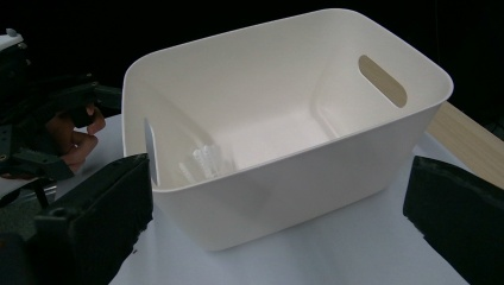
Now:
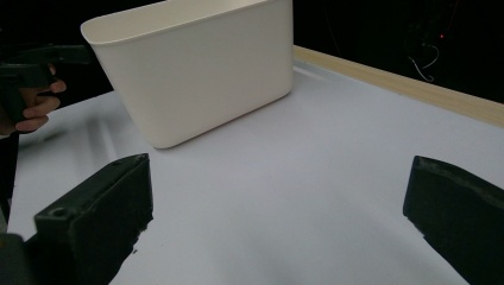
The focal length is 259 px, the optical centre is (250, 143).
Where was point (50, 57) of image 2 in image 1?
[87, 98]
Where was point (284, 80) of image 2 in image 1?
[384, 182]
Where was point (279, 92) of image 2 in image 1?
[372, 193]
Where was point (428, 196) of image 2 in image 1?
on the gripper
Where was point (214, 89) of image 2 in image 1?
[289, 208]
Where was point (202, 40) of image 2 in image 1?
[292, 173]
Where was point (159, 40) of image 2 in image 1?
[229, 183]
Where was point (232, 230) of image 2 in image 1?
out of view
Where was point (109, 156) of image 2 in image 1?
[148, 232]
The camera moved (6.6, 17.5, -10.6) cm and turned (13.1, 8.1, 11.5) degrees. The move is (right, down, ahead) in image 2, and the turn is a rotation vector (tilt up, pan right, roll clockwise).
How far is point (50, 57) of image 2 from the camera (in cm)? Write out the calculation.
Same point in image 1: (87, 98)
Lens distortion: small
With the camera's turn undone = (87, 98) rotated by (-13.1, -8.1, -11.5) degrees = (30, 197)
Disparity in y = 197 - 57 = 140 px
Pixels from centre = 197 - 143 = 54 px
Depth = (focal length * move down - pixels from centre * move ahead) / disparity = (259 * 17.5 - 54 * (-10.6)) / 140 = (4532.5 - (-572.4)) / 140 = 5104.9 / 140 = 36.5 cm
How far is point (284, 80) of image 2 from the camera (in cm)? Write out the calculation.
Same point in image 1: (384, 182)
Lens distortion: small
With the camera's turn undone = (384, 182) rotated by (-13.1, -8.1, -11.5) degrees = (357, 217)
Disparity in y = 217 - 80 = 137 px
Pixels from centre = 217 - 143 = 74 px
Depth = (focal length * move down - pixels from centre * move ahead) / disparity = (259 * 17.5 - 74 * (-10.6)) / 137 = (4532.5 - (-784.4)) / 137 = 5316.9 / 137 = 38.8 cm
